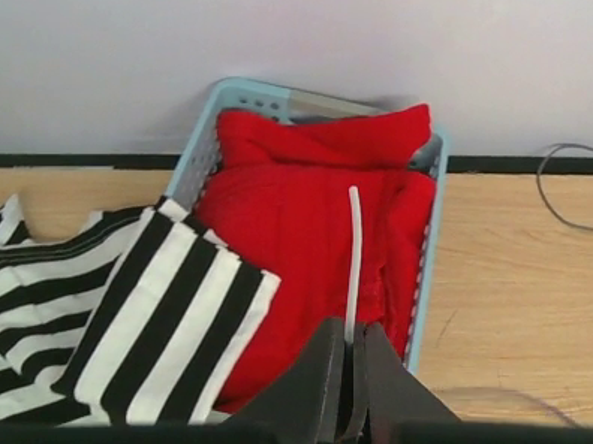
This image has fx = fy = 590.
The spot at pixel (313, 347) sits 119 mm from the camera.
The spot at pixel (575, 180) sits 593 mm from the camera.
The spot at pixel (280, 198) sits 486 mm from the camera.
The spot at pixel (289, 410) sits 85 mm from the camera.
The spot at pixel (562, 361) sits 484 mm from the camera.
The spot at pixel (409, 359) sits 394 mm from the camera.
